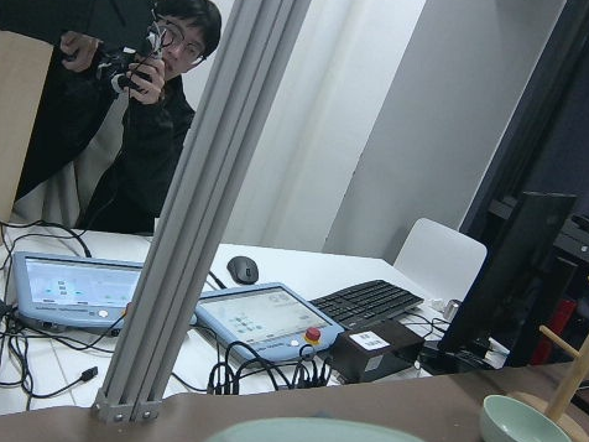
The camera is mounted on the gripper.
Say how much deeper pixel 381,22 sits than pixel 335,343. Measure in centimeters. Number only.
134.3

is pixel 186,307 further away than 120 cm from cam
No

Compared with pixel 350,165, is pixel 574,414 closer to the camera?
Yes

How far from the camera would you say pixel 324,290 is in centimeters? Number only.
147.5

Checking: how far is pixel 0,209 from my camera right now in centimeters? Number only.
105.3

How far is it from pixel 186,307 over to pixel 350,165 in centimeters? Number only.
201.3

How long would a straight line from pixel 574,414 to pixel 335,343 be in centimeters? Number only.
45.0

